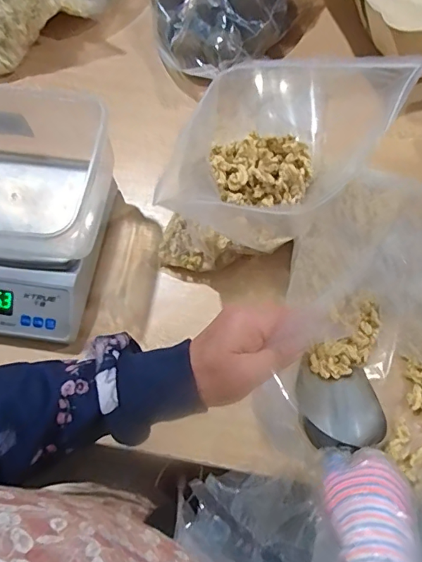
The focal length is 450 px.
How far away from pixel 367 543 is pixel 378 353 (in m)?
0.280

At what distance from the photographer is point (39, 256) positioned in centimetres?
58.4

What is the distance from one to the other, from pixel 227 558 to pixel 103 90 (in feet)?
2.312

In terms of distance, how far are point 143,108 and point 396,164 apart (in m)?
0.417

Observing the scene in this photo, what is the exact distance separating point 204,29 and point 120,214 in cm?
31.2

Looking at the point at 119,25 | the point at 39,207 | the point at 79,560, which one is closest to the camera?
the point at 79,560

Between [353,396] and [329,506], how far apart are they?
19.1cm

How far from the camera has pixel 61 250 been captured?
57.8 cm

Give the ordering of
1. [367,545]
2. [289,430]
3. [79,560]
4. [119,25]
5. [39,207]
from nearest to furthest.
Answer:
[79,560]
[367,545]
[289,430]
[39,207]
[119,25]

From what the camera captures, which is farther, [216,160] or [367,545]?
[216,160]

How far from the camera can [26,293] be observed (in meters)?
0.591

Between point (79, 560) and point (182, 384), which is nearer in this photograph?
point (79, 560)

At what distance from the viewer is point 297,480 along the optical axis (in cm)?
51.2

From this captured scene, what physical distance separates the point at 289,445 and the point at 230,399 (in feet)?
0.805

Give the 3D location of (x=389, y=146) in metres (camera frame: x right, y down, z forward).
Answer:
(0.280, -0.211, 0.685)

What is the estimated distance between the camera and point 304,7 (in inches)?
29.84

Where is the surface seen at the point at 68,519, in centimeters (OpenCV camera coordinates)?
(-8.0, 13.6, 27.1)

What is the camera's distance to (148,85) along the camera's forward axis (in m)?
0.758

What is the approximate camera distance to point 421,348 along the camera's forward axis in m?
0.557

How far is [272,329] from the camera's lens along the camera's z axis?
12.86 inches

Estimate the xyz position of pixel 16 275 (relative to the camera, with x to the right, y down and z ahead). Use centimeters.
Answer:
(-24.4, -0.8, 59.2)

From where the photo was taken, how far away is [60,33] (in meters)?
0.788

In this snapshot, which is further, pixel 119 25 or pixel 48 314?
pixel 119 25
